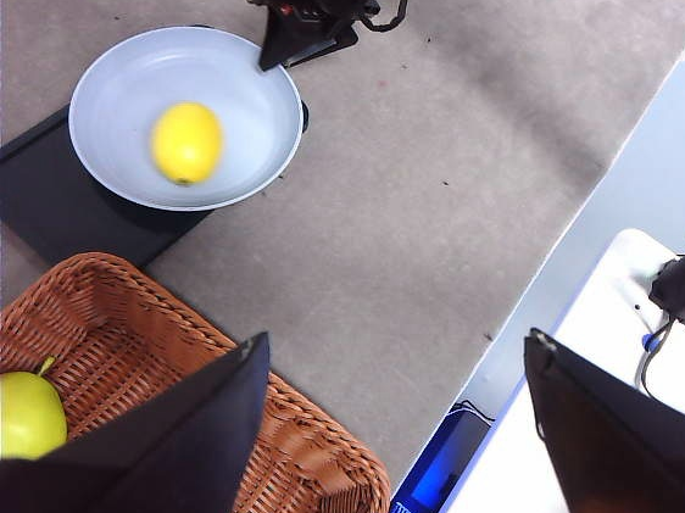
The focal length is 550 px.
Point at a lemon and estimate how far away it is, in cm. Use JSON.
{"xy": [187, 143], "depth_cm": 49.0}
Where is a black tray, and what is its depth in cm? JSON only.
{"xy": [49, 194], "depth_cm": 48.4}
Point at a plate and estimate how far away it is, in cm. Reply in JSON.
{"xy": [245, 90], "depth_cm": 56.6}
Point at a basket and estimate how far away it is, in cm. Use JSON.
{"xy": [145, 346], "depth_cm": 44.3}
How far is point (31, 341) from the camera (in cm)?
40.0
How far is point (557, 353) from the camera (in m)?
0.114
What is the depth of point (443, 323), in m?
0.515
